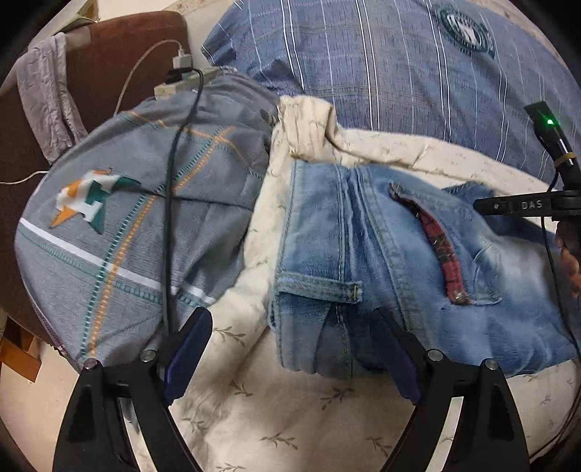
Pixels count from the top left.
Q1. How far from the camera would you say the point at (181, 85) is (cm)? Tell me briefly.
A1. 29.1 cm, roughly.

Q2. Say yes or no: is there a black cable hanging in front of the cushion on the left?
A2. Yes, there is.

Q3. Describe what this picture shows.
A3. Blue denim clothing lies on a cream sheet with a leaf print, with cushions behind it, black gripper fingers in the foreground and another black device reaching in from the right.

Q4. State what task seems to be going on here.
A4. Grippers seem to be handling or folding denim clothing.

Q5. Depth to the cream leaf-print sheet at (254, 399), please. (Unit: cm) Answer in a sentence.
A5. Its depth is about 12.9 cm.

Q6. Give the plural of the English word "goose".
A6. Geese

